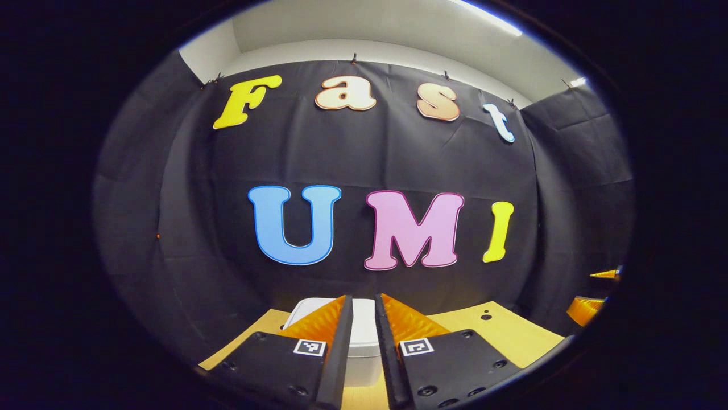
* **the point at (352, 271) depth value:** 621mm.
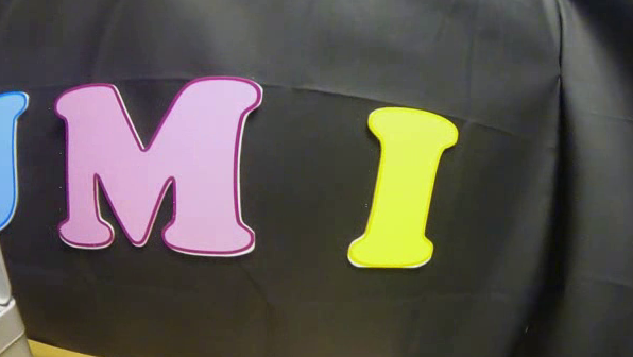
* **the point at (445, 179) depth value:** 565mm.
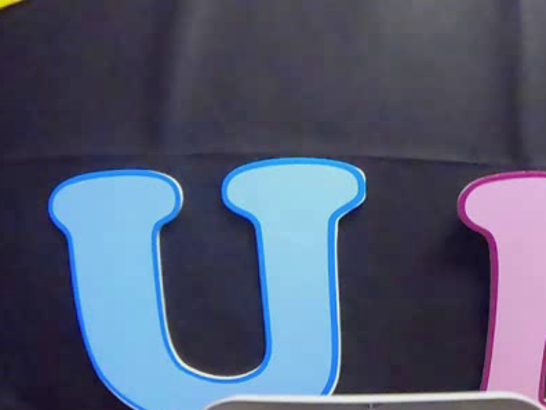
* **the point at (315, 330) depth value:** 392mm.
